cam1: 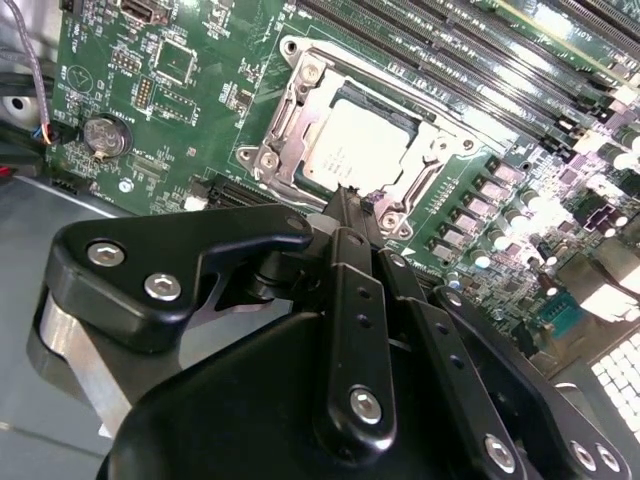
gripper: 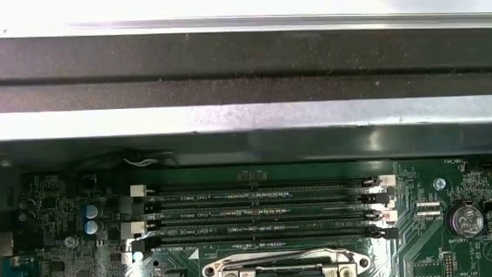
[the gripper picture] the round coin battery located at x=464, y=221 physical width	2.4 centimetres
